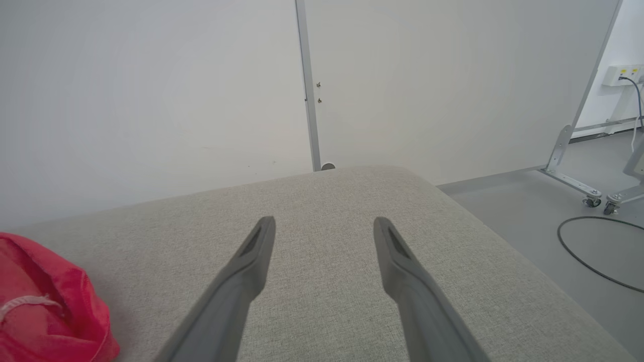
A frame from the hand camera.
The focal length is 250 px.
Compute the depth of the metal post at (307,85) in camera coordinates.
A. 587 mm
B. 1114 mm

A

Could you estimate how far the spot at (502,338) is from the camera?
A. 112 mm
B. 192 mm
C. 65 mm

B

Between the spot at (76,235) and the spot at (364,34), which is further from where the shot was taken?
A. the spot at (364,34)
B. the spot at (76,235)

A

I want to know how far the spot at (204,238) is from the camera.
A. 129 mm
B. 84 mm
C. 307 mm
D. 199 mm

C

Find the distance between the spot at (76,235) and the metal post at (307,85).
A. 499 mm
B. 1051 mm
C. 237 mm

A

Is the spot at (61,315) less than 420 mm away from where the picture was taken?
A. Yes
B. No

A

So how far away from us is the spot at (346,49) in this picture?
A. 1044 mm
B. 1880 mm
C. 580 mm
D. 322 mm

C

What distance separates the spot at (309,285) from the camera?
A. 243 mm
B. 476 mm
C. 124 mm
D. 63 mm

A

